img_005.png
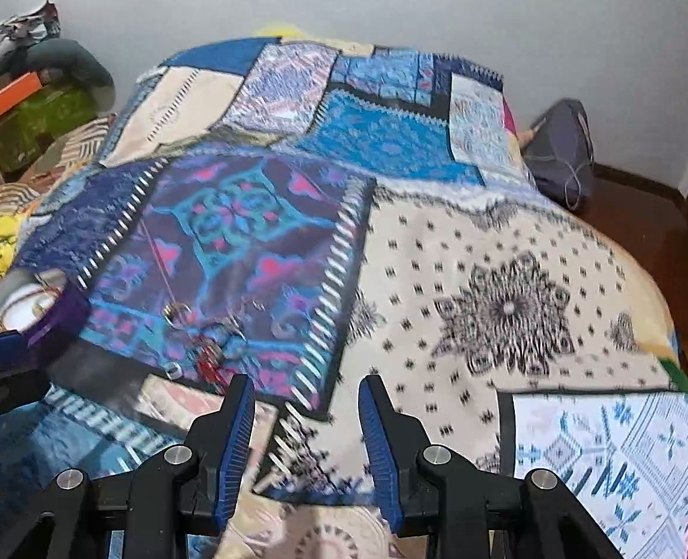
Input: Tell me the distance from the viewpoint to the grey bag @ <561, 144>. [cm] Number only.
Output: 112.1
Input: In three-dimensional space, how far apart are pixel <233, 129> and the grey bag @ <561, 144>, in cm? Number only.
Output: 121.3
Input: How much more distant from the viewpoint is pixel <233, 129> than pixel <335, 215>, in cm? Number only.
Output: 19.2
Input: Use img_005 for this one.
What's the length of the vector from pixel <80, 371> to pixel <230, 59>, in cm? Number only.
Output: 68.5
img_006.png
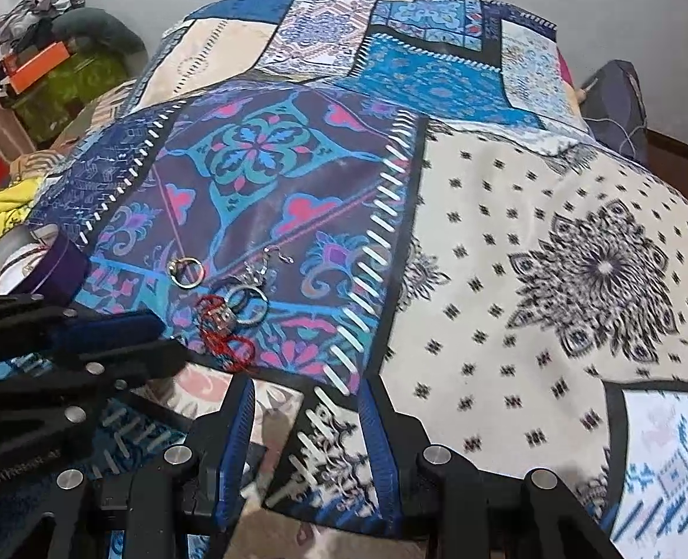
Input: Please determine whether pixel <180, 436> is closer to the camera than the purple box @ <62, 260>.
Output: Yes
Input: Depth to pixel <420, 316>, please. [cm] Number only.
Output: 16.8
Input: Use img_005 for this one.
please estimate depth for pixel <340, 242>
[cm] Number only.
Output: 26.5
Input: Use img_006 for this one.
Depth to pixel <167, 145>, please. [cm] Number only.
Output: 24.9
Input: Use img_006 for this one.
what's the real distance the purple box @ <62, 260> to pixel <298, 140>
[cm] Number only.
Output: 16.8
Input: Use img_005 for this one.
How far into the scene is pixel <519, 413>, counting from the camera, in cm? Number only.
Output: 14.4
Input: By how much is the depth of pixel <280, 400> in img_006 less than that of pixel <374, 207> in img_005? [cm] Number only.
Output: 13.7
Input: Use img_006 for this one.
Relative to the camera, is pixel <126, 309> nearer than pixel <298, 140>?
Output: Yes
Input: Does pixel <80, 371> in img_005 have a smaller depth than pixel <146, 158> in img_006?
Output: Yes
